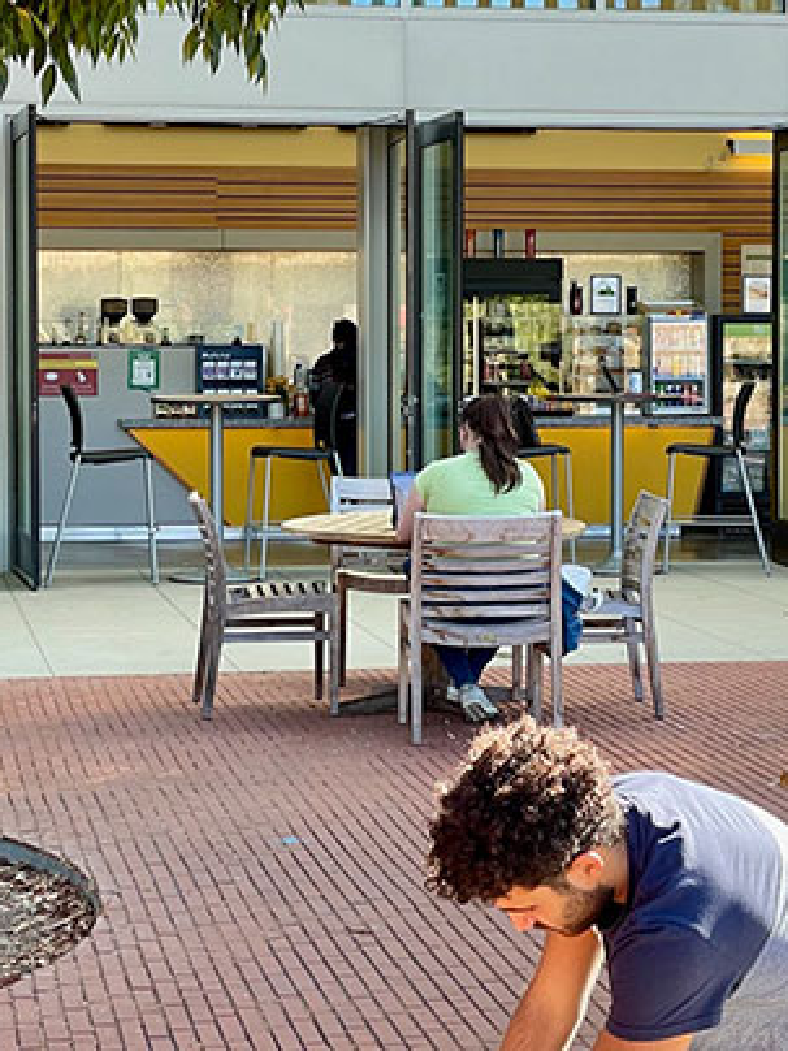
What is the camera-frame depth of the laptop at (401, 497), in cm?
907.4
